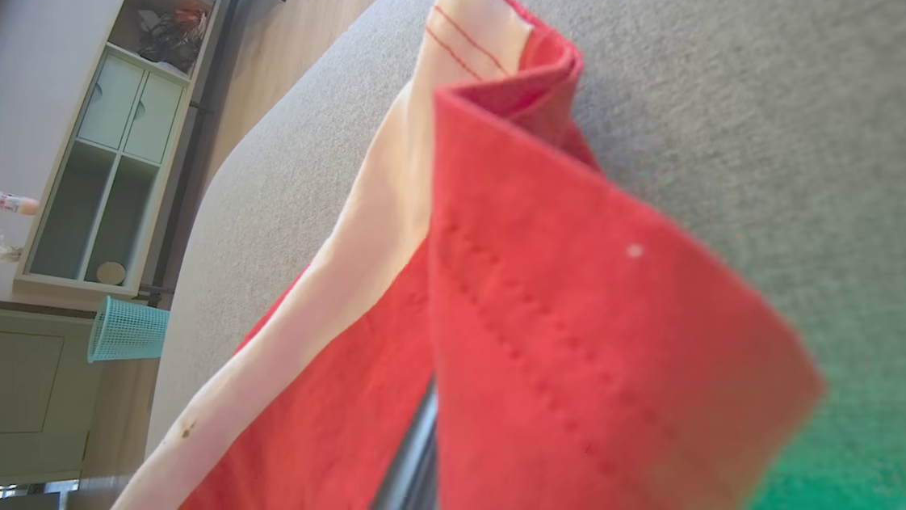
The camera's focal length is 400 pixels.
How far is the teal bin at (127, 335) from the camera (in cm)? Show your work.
Actual size ≈ 21.5 cm
Edge pixels: (122, 360), (134, 302)
Apparent size = √((134 − 122)² + (360 − 302)²) = 59 px
Distance = focal length × actual size / apparent size = 400 × 21.5 / 59 = 145.8 cm
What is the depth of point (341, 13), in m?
1.27
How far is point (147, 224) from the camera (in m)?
1.63
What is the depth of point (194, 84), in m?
1.82
